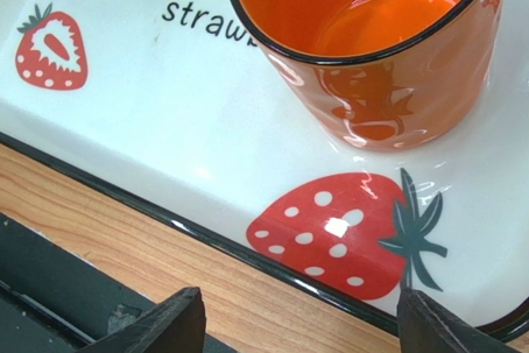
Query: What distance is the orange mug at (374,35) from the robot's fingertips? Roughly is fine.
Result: 14 cm.
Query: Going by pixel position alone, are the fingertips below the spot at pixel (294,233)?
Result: Yes.
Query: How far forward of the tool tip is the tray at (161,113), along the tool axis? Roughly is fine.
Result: Around 14 cm to go.
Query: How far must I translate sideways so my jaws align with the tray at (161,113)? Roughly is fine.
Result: 7 cm left, more or less.
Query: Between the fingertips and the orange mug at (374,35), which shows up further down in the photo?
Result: In the photo, the fingertips appear further down.
